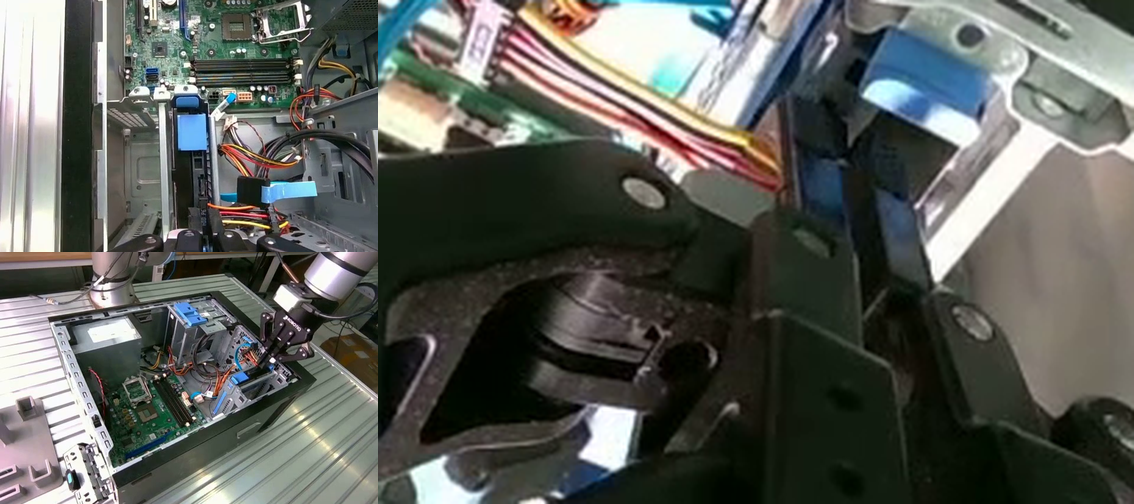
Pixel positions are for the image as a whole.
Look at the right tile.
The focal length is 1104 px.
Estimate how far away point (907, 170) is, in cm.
15.7
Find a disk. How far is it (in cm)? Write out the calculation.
Pixel: (918, 93)
Edge pixels: (871, 58), (982, 113)
Apparent size = sqrt((982 - 871)^2 + (113 - 58)^2) = 124 px
Physical size: about 1.7 cm
Depth = focal length * physical size / apparent size = 1104 * 1.7 / 124 = 15.1 cm
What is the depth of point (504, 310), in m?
0.109
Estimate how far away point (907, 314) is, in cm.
13.6
